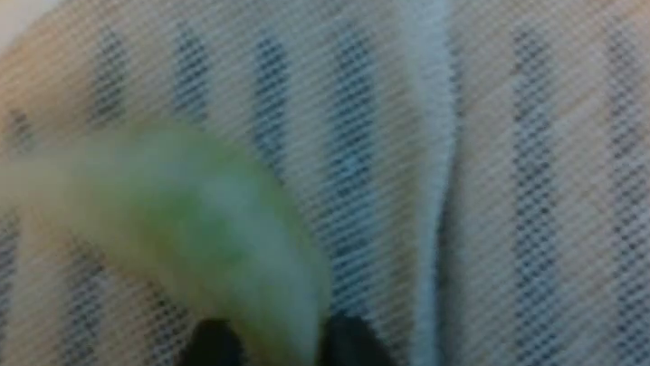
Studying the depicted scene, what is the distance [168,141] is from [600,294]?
0.214ft

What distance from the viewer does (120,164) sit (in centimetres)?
11.8

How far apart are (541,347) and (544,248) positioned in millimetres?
14

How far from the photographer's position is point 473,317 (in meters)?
0.119

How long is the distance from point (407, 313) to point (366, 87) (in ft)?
0.112

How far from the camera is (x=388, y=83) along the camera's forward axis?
0.406ft

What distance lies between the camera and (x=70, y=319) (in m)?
0.116

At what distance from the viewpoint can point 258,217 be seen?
116mm

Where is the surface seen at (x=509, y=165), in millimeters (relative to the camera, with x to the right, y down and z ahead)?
(27, -3, 123)

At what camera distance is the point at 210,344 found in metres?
0.104

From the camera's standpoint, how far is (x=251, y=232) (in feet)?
0.377

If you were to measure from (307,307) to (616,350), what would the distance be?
4.3 cm

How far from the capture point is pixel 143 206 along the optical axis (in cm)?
11.6

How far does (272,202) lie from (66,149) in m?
0.033

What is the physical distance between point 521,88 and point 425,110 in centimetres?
1.5

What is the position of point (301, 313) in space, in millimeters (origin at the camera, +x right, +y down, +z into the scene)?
(-3, 18, 113)

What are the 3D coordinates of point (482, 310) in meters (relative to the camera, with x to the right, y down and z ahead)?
(0.022, 0.018, 0.119)

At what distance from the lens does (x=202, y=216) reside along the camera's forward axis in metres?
0.115
